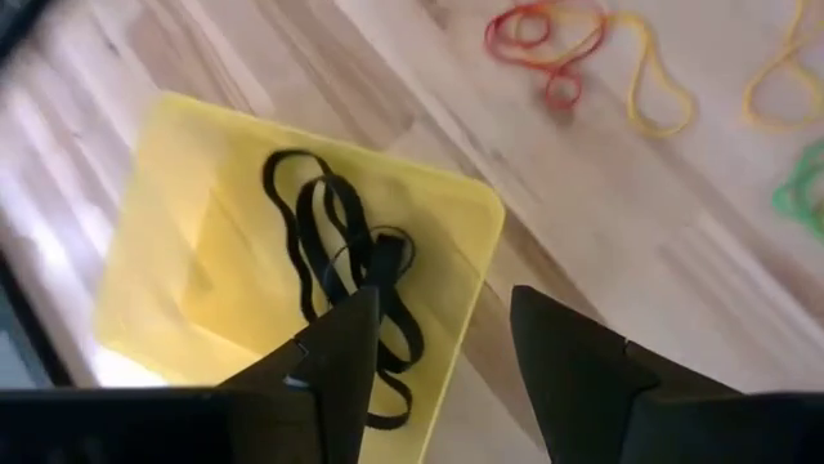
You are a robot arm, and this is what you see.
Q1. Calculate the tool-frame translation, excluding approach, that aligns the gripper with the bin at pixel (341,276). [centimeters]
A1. left: 6.3 cm / down: 7.4 cm

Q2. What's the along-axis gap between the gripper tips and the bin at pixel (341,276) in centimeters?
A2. roughly 17.5 cm

